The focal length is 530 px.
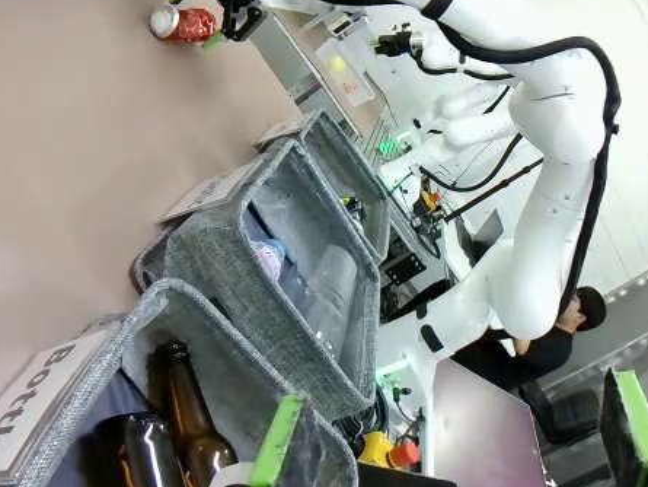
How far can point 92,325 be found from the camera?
35.9 cm

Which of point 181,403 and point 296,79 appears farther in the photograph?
point 296,79

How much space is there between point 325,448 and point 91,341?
8.41 inches

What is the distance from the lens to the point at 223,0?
0.69 meters

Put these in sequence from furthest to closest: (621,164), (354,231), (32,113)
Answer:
(621,164) → (354,231) → (32,113)

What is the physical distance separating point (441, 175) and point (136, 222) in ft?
6.65

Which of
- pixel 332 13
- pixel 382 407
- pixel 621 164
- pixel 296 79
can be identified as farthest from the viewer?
pixel 621 164

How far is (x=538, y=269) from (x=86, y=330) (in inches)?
27.30

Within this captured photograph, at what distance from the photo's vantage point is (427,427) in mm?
1012

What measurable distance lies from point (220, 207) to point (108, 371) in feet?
0.68

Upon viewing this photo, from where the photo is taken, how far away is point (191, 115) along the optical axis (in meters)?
0.67

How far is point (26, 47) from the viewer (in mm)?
443

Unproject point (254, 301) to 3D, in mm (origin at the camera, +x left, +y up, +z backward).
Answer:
(57, -46, -421)

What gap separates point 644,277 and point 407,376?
324.9cm

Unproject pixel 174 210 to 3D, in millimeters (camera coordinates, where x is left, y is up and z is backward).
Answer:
(153, 33, -522)

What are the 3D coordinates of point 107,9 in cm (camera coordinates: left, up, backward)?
(29.1, 30.7, -61.1)

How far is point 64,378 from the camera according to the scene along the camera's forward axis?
255 mm

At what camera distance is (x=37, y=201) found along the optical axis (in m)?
0.38

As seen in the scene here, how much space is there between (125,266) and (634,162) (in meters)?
3.52

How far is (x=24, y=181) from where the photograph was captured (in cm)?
37.6

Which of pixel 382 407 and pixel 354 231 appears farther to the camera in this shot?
pixel 382 407

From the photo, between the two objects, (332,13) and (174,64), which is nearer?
(174,64)

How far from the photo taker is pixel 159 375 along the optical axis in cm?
38.1
